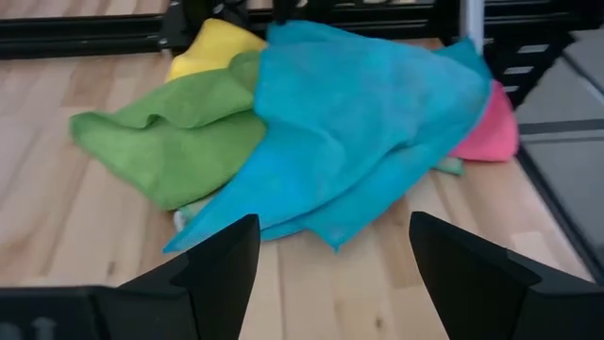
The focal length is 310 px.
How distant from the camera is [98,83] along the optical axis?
1.343 feet

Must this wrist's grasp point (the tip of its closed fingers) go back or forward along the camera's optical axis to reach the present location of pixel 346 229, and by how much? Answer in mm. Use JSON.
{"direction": "forward", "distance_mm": 155}

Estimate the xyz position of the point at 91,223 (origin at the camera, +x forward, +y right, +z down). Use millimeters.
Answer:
(291, -206, 48)

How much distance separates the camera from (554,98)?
63.23 inches

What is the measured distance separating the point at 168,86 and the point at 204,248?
32.0 cm

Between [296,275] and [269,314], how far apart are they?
39mm

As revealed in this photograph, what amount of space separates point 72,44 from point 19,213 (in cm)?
26.7

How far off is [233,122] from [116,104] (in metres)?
0.186

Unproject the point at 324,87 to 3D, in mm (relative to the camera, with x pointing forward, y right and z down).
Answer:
(333, 21, -93)

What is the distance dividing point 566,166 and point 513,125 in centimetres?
136.4

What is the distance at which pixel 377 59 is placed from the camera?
0.356m

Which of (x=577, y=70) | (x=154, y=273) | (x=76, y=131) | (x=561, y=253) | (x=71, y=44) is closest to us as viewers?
(x=154, y=273)

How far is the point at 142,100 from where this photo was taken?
0.349 m

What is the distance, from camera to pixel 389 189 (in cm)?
29.0

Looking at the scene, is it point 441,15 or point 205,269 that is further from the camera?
point 441,15

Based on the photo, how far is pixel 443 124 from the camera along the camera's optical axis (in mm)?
330

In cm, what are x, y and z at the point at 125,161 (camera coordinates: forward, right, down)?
(32.7, -19.3, -1.2)

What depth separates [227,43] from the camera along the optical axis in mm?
419

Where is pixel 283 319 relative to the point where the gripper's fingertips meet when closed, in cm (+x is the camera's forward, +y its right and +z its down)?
(13.6, -2.7, 9.9)

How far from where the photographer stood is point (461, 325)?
0.253 feet

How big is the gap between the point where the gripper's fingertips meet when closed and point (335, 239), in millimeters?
150

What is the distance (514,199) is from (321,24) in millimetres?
330

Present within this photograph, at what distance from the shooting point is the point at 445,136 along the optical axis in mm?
326

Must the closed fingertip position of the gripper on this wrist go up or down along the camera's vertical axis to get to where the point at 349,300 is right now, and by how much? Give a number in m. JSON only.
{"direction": "down", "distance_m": 0.087}

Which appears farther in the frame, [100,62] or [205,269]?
[100,62]

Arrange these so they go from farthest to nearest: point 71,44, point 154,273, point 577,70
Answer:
1. point 577,70
2. point 71,44
3. point 154,273

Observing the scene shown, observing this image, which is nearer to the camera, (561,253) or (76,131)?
(561,253)
